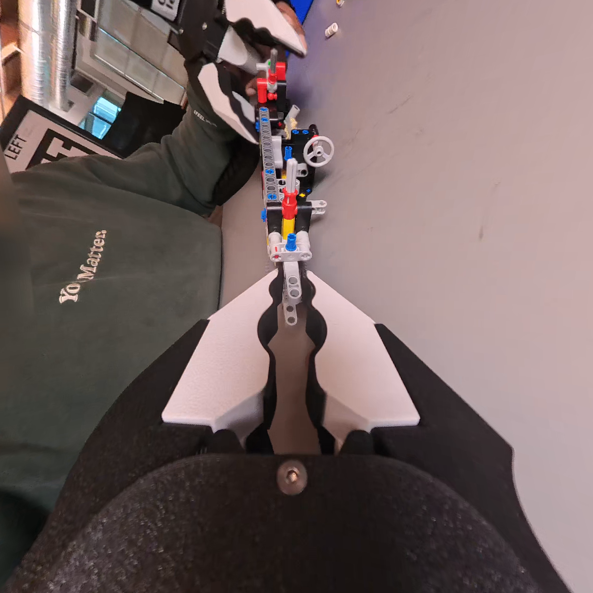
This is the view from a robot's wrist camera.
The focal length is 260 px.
What distance separates the light grey beam located at (x=293, y=288) from the small steering wheel located at (x=318, y=150)?
11.8 centimeters.

Is point (x=537, y=84) or the small steering wheel located at (x=318, y=150) the nearer one?
Point (x=537, y=84).

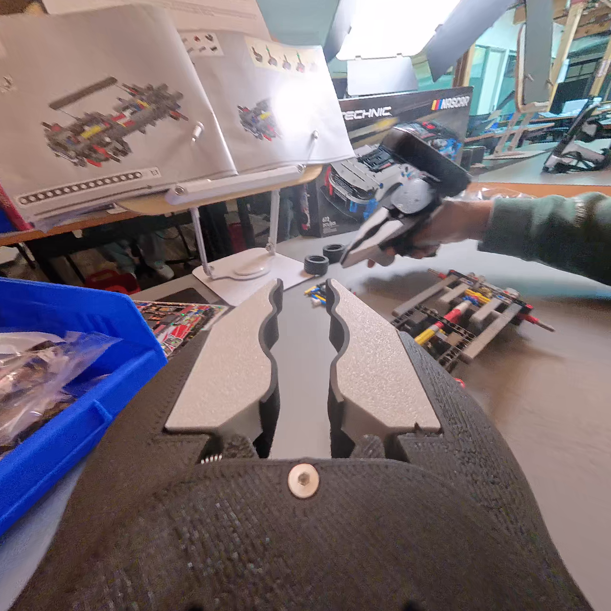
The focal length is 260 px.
What distance separates the open instruction booklet located at (x=132, y=115) from point (x=573, y=104)?
688.3 centimeters.

Is the open instruction booklet located at (x=132, y=115) or point (x=79, y=233) the nearer one?
The open instruction booklet located at (x=132, y=115).

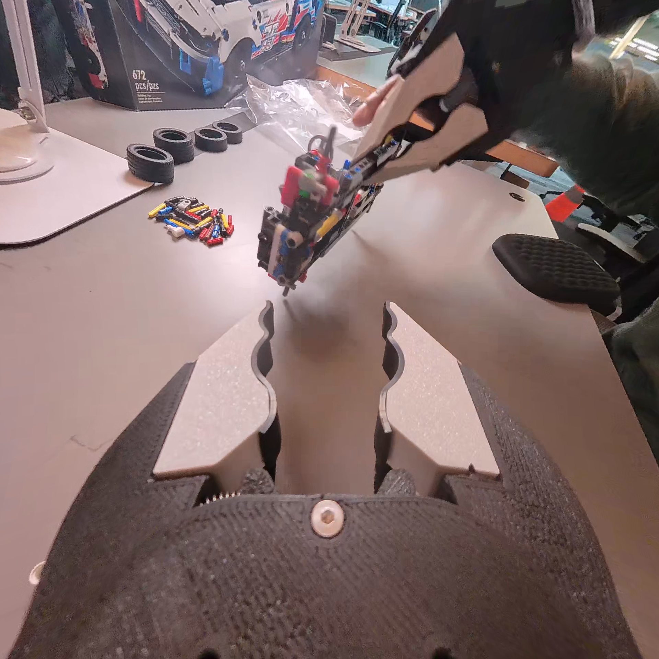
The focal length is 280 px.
What distance separates point (x=121, y=117) from point (x=98, y=422)?
44.3 centimeters.

Is point (x=189, y=463) or the desk located at (x=107, y=321) the nearer one?
Point (x=189, y=463).

